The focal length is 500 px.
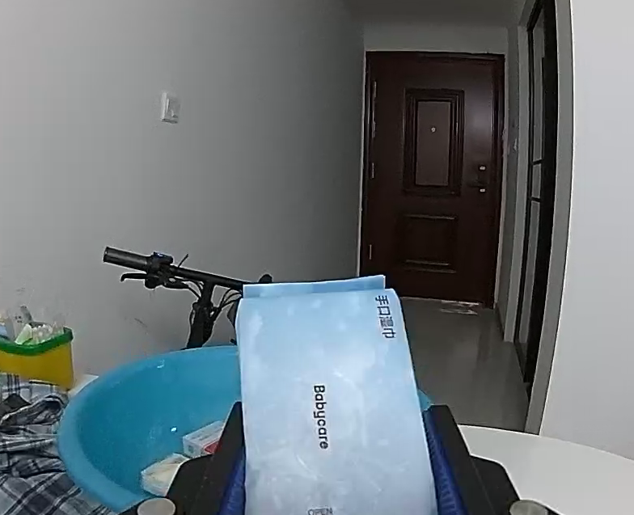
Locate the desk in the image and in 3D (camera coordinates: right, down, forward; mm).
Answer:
(620, 477), at (341, 243, 444)

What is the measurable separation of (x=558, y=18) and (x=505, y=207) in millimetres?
2367

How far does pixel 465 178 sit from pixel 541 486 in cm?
382.4

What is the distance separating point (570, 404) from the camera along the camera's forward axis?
150.1 centimetres

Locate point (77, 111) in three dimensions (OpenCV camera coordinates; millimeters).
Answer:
(-601, -371, 1111)

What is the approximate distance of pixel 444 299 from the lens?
423.7 centimetres

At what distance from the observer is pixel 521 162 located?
310.8 cm

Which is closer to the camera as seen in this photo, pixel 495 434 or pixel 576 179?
pixel 495 434

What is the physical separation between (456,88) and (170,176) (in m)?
3.121

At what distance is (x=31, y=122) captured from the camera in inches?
37.99

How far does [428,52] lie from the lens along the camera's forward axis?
395.8 centimetres

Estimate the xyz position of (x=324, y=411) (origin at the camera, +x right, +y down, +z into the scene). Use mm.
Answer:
(2, 33, 102)

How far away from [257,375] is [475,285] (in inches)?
167.44

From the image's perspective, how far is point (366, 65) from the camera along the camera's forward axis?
13.613ft

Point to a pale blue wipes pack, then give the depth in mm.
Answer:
[329, 445], 97 mm

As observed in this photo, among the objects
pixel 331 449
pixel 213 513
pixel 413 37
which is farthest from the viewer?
pixel 413 37

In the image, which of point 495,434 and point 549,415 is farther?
point 549,415

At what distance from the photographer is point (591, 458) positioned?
49.3 cm

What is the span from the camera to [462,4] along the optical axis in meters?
3.334
